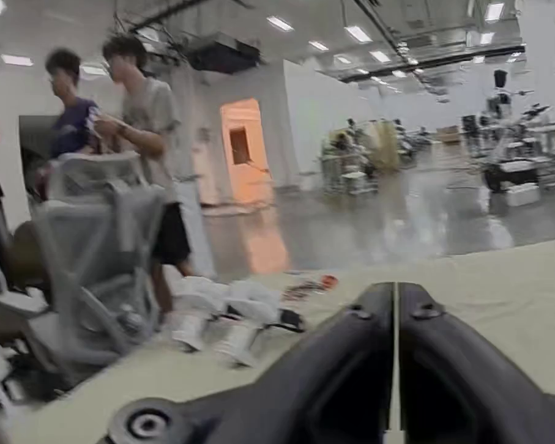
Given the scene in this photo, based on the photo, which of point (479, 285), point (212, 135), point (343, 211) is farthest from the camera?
point (212, 135)

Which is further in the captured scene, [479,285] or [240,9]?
[240,9]

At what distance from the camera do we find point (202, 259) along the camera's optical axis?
115.78 inches

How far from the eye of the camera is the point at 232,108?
7.786 meters

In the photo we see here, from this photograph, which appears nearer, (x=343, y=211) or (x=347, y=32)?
(x=343, y=211)

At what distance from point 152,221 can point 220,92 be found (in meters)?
7.269

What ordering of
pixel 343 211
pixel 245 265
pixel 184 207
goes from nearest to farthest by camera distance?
pixel 184 207 → pixel 245 265 → pixel 343 211

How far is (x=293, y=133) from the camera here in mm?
7163

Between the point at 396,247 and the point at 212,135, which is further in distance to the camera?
the point at 212,135

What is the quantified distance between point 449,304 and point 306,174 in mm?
6634

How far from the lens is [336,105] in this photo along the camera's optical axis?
24.850 ft

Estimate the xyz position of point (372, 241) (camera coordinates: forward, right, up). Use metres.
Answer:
(3.351, 0.921, -0.210)

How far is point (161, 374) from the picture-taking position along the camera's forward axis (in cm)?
83.3

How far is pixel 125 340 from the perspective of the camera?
1135 mm

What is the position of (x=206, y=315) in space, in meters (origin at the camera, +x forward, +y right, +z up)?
(1.000, -0.213, -0.271)

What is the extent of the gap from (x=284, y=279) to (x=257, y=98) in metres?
6.778

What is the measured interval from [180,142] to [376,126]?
4376mm

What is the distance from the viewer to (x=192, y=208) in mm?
2873

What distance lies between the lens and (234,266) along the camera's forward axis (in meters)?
3.546

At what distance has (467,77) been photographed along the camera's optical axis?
6.066 meters

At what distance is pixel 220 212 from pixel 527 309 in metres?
6.574

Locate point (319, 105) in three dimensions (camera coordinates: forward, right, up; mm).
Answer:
(7563, 886, 2631)

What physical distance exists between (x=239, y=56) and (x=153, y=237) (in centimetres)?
666.2
